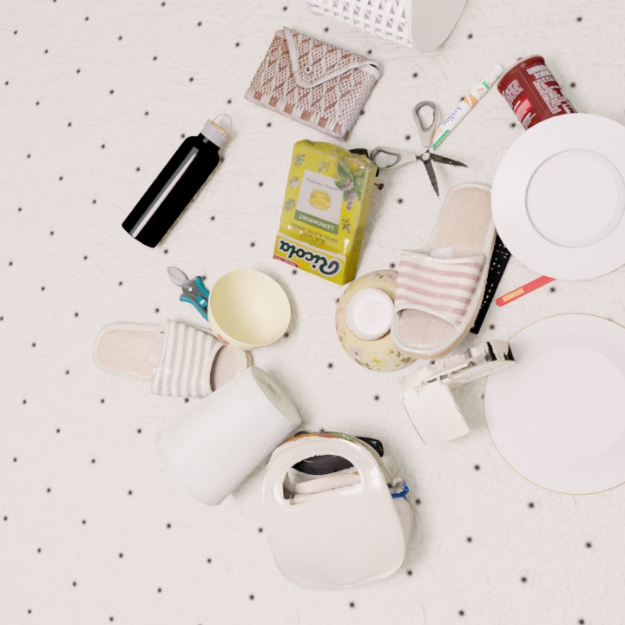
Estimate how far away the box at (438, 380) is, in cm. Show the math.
Edge pixels: (402, 404), (514, 359)
Physical size across the line of sight ≈ 14.7 cm
Apparent size = √((514 - 402)² + (404 - 359)²) = 121 px
Focal length ≈ 800 px
Depth = focal length · physical size / apparent size = 800 · 14.7 / 121 = 97.2 cm
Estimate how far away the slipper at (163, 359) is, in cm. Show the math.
Edge pixels: (101, 329), (229, 380)
Physical size across the line of sight ≈ 20.6 cm
Apparent size = √((229 - 101)² + (380 - 329)²) = 138 px
Depth = focal length · physical size / apparent size = 800 · 20.6 / 138 = 119.4 cm
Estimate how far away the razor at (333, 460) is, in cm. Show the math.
Edge pixels: (298, 471), (381, 441)
Physical size across the line of sight ≈ 12.0 cm
Apparent size = √((381 - 298)² + (471 - 441)²) = 88 px
Depth = focal length · physical size / apparent size = 800 · 12.0 / 88 = 109.1 cm
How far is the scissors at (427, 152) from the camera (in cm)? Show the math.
Edge pixels: (378, 171), (440, 110)
Physical size across the line of sight ≈ 12.1 cm
Apparent size = √((440 - 378)² + (171 - 110)²) = 87 px
Depth = focal length · physical size / apparent size = 800 · 12.1 / 87 = 111.3 cm
